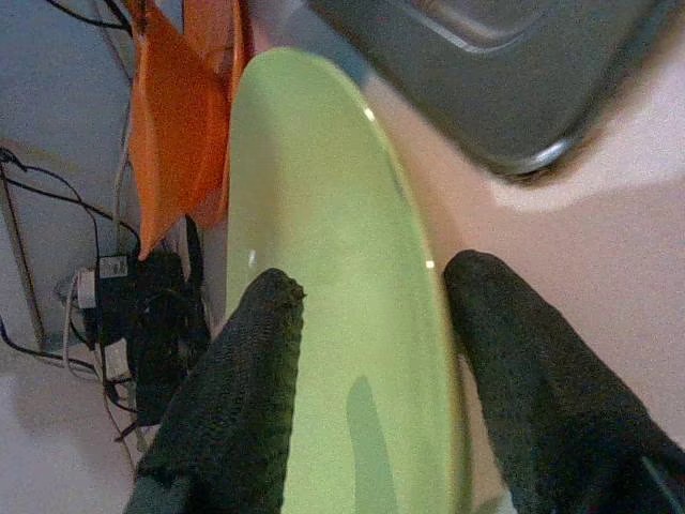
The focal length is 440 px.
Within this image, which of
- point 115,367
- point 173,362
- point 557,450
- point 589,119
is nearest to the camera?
point 557,450

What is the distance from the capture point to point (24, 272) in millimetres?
590

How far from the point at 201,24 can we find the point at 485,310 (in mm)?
330

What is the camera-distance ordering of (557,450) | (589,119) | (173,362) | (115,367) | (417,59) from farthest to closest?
(115,367), (173,362), (417,59), (589,119), (557,450)

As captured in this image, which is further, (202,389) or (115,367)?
(115,367)

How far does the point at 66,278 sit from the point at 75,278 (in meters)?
0.014

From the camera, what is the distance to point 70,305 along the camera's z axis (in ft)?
2.061

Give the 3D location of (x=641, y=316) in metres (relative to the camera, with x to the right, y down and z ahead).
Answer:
(0.053, 0.010, 0.077)

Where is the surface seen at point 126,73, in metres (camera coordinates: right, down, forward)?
(-0.234, -0.199, 0.460)

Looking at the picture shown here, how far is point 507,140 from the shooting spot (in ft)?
0.316

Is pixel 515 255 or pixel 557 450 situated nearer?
pixel 557 450

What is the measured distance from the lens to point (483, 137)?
0.102 meters

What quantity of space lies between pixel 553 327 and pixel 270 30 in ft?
0.755

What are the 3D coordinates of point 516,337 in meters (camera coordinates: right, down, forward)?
(0.028, 0.013, 0.072)

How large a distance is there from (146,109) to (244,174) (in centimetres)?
6.4

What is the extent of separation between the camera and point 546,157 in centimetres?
8.9

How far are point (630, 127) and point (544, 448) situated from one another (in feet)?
0.190

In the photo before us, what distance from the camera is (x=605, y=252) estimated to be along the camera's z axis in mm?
83

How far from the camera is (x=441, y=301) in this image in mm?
99

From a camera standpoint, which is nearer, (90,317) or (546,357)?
(546,357)

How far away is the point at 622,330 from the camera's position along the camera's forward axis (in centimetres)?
8.0

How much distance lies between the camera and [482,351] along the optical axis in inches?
3.13
